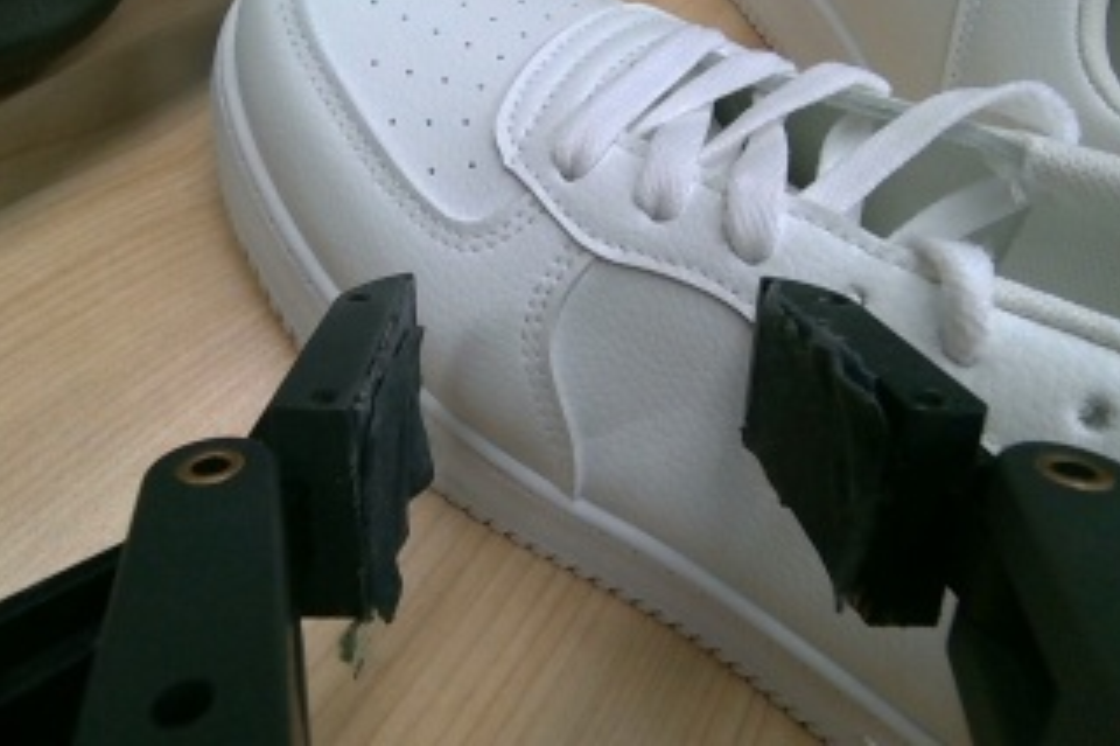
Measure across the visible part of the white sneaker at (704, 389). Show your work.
Physical size ≈ 10.4 cm
Endpoints: (641, 601), (798, 77)
Size in pixels = √((798 − 641)² + (601 − 77)²) = 547 px
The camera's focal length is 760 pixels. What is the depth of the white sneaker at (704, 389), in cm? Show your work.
Distance = focal length × physical size / size in pixels = 760 × 10.4 / 547 = 14.4 cm
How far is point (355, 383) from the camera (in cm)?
7.8
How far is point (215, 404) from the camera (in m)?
0.16
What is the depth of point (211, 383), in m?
0.16
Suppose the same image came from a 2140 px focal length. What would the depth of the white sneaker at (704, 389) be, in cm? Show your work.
Distance = focal length × physical size / size in pixels = 2140 × 10.4 / 547 = 40.7 cm
